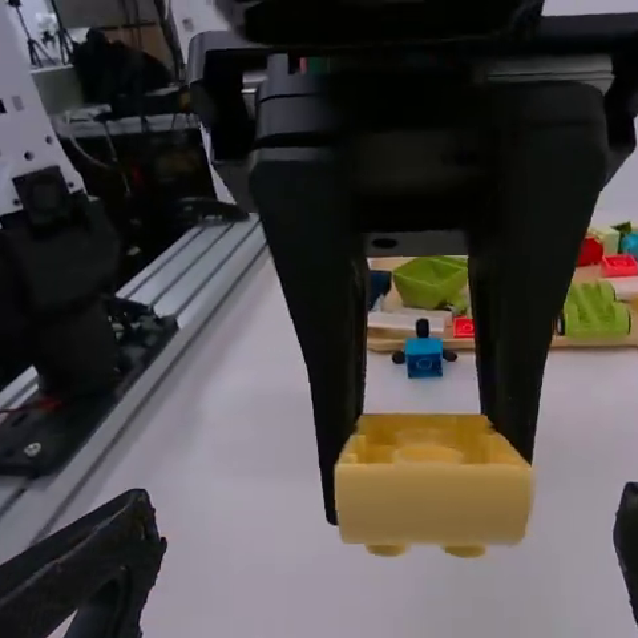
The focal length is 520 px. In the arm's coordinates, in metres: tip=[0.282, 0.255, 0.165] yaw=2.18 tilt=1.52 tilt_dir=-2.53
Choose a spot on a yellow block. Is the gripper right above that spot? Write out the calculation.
Yellow block: pixel (435, 504)
Going straight down, the gripper lands at: (386, 516)
Error right in the image ≈ 0.008 m
Error up in the image ≈ -0.007 m (measured in the arm's xy plane; from this camera angle, the point appears above the landing spot)
Image right, in the arm's axes = (cos(yaw), sin(yaw)) = (cos(2.18), sin(2.18)) = (-0.572, 0.820)
Image up, in the arm's axes = (-sin(yaw), cos(yaw)) = (-0.820, -0.572)
Move = error right × image right + error up × image up = 0.008 × (-0.572, 0.820) + (-0.007) × (-0.820, -0.572) = (0.001, 0.011) m
Target = tip + move = (0.282, 0.255) + (0.001, 0.011) = (0.283, 0.266) m
Length of the move = √(0.001² + 0.011²) = 0.011 m
Lined up (within 0.02 m)? 0.011 < 0.02, so yes
